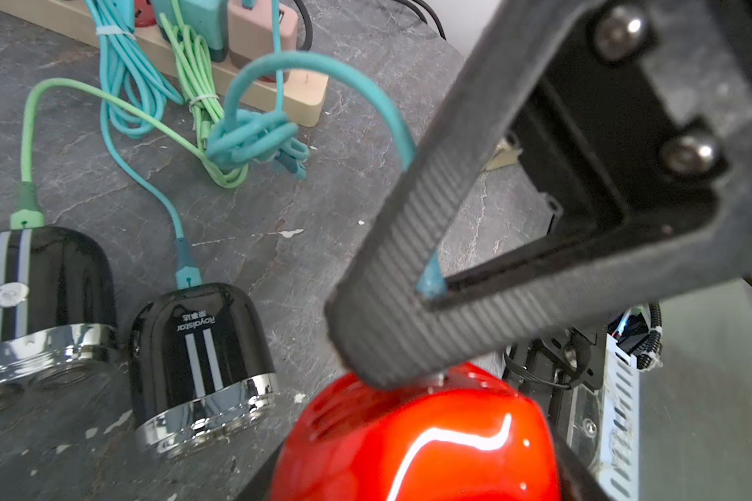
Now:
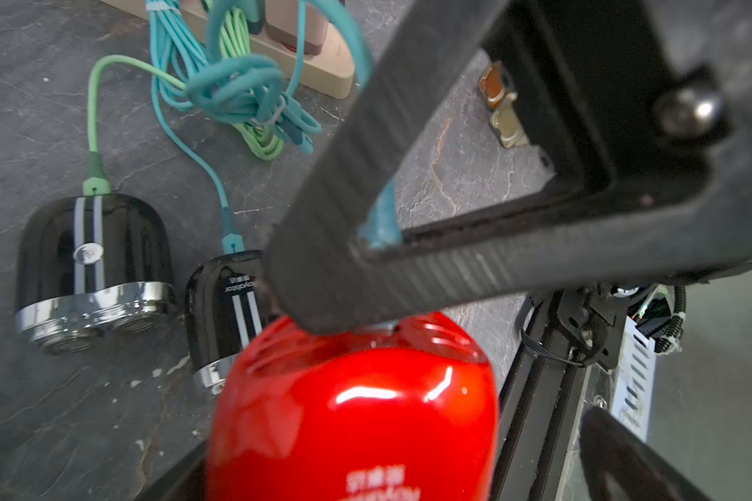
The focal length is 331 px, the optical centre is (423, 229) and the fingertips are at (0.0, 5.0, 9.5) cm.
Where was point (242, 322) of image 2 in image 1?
[196, 365]
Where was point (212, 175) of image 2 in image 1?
[168, 205]
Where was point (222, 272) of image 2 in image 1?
[174, 310]
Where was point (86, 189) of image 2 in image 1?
[13, 222]
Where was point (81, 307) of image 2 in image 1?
out of view
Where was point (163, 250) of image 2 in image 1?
[105, 288]
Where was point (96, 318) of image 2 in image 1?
[13, 372]
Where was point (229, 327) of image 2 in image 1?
[181, 372]
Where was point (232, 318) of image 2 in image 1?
[184, 362]
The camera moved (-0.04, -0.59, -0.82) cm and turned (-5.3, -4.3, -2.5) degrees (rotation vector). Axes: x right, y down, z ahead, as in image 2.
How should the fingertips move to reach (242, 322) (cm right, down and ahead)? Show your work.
In image 1: (196, 365)
Lens distortion: small
Corrected for the turn = (196, 365) rotated by (5.3, 4.3, 2.5) degrees = (232, 317)
Shift in x = 232 - 242 = -10 px
Pixels from centre = 232 - 423 = -191 px
Depth = (focal length × move right - pixels from centre × move ahead) / shift = (331 × (-0.04) - (-191) × (-0.82)) / (-10) = (-13.24 - 156.62) / (-10) = -169.86 / (-10) = 17.0 cm
Right of the camera ≈ -9.3 cm
Down from the camera ≈ 4.5 cm
Offset = (right, down, depth) - fingertips = (-9.3, 4.5, 17.0) - (0.0, 5.0, 9.5) = (-9.3, -0.5, 7.5) cm
Between the fingers? no
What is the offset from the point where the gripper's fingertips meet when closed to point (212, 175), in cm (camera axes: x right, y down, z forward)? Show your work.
In image 1: (168, 205)
Lens distortion: small
Corrected for the turn = (168, 205) rotated by (5.3, 4.3, 2.5) degrees = (205, 166)
Shift in y = 166 - 175 = -9 px, too small to triangulate
Depth by eye ≈ 21.6 cm
Right of the camera ≈ -13.8 cm
Down from the camera ≈ -3.3 cm
Offset = (right, down, depth) - fingertips = (-13.8, -3.3, 21.6) - (0.0, 5.0, 9.5) = (-13.8, -8.3, 12.1) cm
Between the fingers? no
